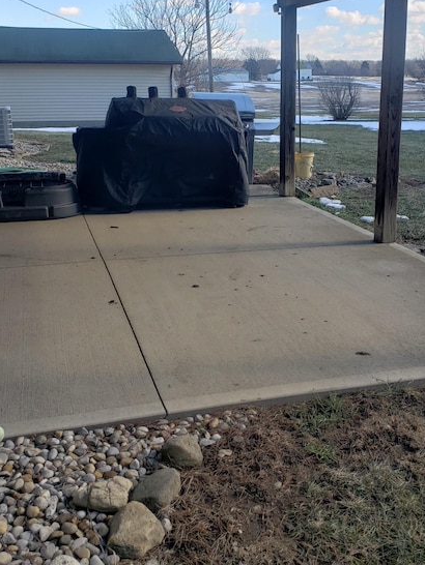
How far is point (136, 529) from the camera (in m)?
2.062
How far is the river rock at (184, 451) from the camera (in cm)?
247.7
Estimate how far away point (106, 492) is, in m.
2.205
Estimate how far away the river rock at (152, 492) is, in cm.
227.5
